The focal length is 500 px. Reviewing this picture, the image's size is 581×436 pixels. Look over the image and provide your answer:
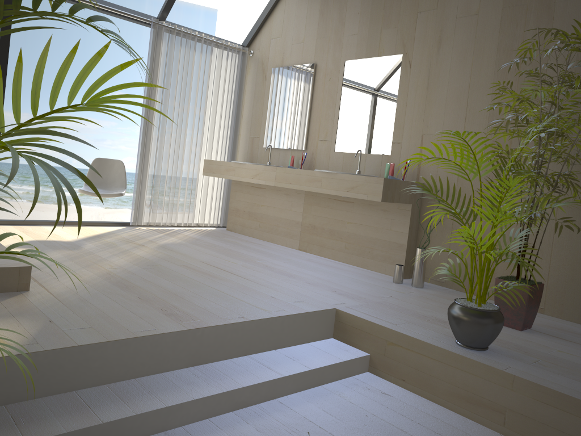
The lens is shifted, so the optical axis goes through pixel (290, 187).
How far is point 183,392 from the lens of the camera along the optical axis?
197cm

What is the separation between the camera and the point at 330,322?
283 cm

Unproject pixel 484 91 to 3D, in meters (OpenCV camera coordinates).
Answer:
(1.43, -0.71, 3.71)

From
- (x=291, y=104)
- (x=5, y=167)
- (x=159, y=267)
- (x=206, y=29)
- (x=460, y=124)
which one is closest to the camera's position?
(x=159, y=267)

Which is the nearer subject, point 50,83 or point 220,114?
point 220,114

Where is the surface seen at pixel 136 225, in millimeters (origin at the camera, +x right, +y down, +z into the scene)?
(-1549, 374, 5051)

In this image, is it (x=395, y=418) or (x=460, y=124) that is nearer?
(x=395, y=418)

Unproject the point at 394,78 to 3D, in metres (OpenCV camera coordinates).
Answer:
(0.89, -0.94, 4.33)

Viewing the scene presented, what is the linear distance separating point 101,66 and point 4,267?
1321 cm

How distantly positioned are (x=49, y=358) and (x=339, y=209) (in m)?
3.02

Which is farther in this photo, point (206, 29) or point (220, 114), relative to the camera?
point (206, 29)

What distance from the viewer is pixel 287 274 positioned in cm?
364

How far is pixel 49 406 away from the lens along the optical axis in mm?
1747

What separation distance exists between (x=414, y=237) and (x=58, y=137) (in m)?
12.6

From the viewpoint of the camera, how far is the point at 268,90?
555 centimetres

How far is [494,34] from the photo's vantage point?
12.1 ft

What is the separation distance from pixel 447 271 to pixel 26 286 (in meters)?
2.12

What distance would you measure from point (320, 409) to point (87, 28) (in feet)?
47.2

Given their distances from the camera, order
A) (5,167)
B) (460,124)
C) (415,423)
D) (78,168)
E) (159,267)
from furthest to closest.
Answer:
(78,168) > (5,167) > (460,124) > (159,267) > (415,423)

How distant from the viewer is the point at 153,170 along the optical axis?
513cm

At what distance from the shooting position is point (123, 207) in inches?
589

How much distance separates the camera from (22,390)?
5.77 ft

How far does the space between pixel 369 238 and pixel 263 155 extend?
5.91ft
